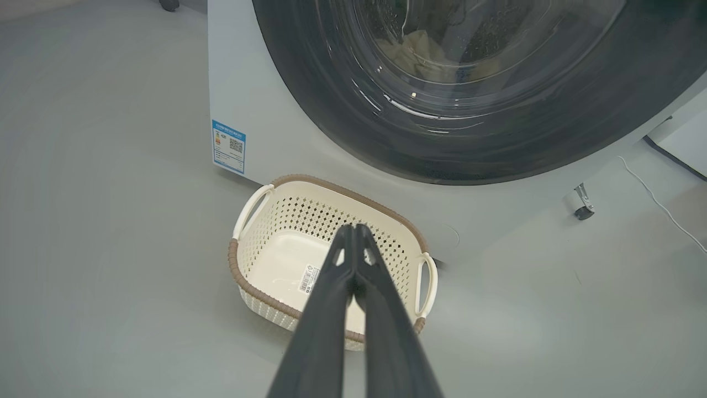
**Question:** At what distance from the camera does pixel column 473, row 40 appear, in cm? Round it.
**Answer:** about 33 centimeters

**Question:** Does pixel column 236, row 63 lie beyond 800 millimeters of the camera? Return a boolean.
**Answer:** false

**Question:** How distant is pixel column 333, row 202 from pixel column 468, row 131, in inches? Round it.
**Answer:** about 10 inches

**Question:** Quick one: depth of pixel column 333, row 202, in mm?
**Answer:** about 508 millimeters

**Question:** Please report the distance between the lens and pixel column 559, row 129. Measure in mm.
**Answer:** about 317 millimeters

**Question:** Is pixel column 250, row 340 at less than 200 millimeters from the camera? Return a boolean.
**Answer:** false

